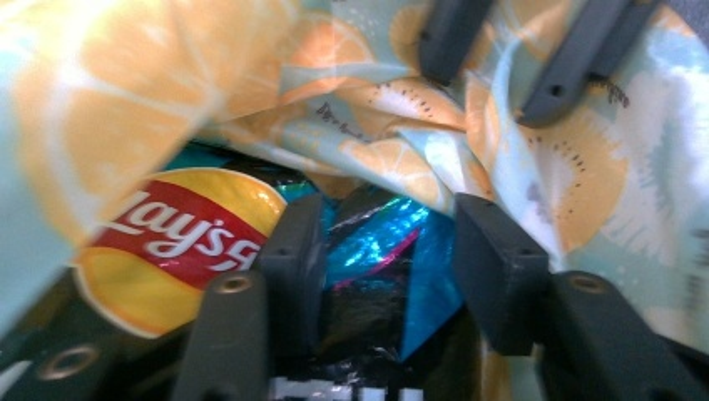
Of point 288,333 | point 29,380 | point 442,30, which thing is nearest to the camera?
point 29,380

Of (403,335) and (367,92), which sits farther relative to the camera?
(367,92)

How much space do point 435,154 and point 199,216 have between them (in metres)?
0.071

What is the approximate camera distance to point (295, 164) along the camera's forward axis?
105 millimetres

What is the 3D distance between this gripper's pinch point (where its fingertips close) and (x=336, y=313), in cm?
3.5

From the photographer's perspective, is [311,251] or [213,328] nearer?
[213,328]

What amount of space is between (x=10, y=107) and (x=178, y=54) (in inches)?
1.31

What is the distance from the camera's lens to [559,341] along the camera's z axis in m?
0.060

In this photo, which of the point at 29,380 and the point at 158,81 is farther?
the point at 158,81

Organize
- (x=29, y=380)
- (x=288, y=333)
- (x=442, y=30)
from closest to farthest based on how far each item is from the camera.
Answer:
(x=29, y=380) < (x=288, y=333) < (x=442, y=30)

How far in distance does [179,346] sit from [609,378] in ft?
0.219

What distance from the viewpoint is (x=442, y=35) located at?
110 mm

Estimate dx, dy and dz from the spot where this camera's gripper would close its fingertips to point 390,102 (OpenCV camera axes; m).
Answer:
(0.002, -0.040, 0.006)

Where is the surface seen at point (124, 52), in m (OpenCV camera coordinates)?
(-0.050, -0.033, 0.079)

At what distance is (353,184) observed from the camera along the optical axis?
0.351 feet

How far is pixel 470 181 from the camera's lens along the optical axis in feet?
0.325

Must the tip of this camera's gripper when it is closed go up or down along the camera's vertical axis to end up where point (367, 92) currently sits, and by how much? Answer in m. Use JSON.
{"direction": "up", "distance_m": 0.043}

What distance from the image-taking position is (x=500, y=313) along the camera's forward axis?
0.071m

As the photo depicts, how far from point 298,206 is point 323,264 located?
1.6cm

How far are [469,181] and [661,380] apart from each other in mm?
61

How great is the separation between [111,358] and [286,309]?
1.15 inches

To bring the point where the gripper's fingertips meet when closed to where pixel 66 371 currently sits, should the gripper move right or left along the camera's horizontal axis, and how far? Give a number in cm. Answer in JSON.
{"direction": "left", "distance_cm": 5.2}

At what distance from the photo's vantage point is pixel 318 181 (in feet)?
0.352

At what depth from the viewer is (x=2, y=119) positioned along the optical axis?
2.51 inches

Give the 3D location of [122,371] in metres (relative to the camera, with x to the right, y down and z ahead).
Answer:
(-0.037, 0.027, 0.057)

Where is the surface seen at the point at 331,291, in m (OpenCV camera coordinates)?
(-0.006, 0.023, 0.091)

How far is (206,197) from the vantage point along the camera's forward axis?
97 millimetres
